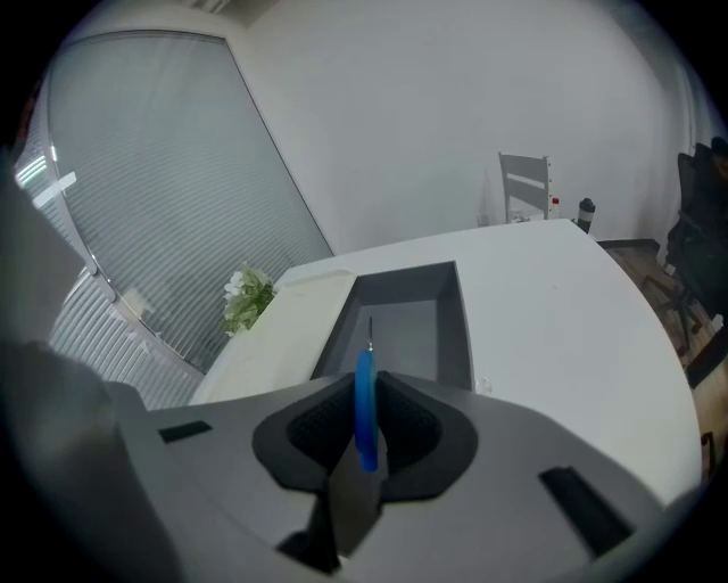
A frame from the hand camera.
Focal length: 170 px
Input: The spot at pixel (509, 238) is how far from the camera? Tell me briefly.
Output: 24.1cm.
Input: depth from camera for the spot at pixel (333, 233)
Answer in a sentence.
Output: I'd estimate 131.0cm.
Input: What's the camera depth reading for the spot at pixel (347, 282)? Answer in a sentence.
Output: That's 20.0cm.
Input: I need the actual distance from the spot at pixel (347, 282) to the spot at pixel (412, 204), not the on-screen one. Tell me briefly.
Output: approx 107.7cm
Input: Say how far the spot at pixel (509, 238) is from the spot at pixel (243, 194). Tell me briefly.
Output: Looks like 101.9cm.
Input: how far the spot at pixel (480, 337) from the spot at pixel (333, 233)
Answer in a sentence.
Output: My estimate is 130.9cm.
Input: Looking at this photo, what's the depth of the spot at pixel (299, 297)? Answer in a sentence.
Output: It's 22.0cm away.
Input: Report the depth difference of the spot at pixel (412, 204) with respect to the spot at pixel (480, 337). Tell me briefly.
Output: 90.9cm farther.
